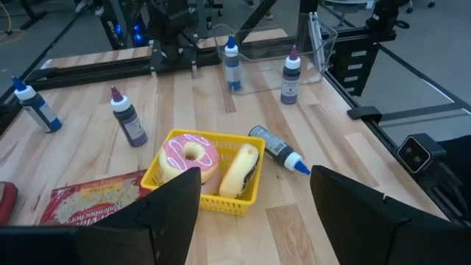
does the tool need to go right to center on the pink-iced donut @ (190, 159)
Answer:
nope
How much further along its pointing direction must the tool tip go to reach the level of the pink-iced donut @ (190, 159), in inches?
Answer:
About 8.5 in.
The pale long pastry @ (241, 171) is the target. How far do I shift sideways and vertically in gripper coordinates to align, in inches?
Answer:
It's 0.2 in left and 3.5 in down.
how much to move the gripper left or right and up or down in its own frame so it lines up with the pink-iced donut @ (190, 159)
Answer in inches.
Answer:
Go 3.1 in left and 3.8 in down.
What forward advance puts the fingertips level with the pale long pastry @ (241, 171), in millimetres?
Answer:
It's 168 mm.
